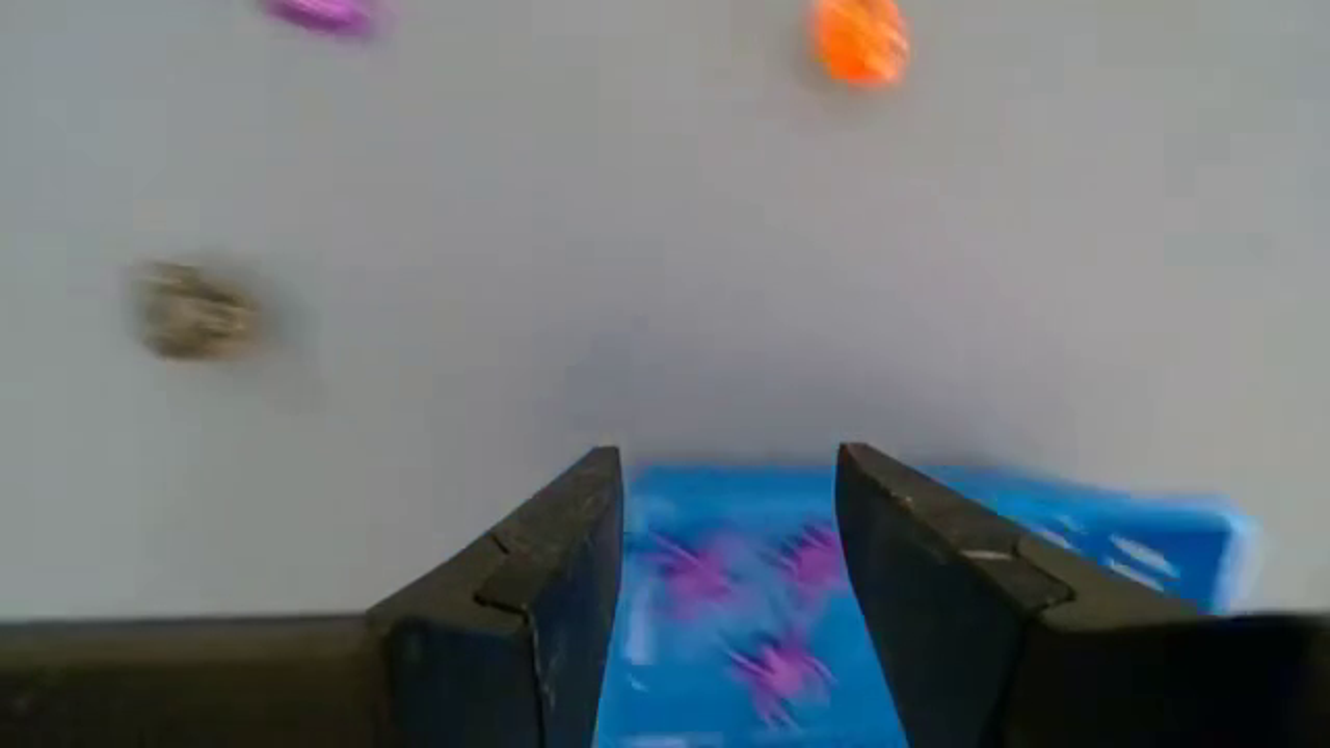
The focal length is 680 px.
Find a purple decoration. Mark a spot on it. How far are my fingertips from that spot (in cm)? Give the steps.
Where the fingertips would meet: pixel (725, 487), depth ≈ 10.9 cm
Purple decoration: pixel (782, 674), depth ≈ 20.4 cm
Ahead = object depth - fingertip depth = 20.4 - 10.9 = 9.5 cm
Right of the fingertips ≈ 2.7 cm
Down from the fingertips ≈ 7.3 cm
Total distance = √(ahead² + right² + down²) = √(9.5² + 2.7² + 7.3²) = 12.3 cm
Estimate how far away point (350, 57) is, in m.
0.155
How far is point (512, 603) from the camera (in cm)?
6.0
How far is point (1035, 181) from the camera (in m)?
0.192
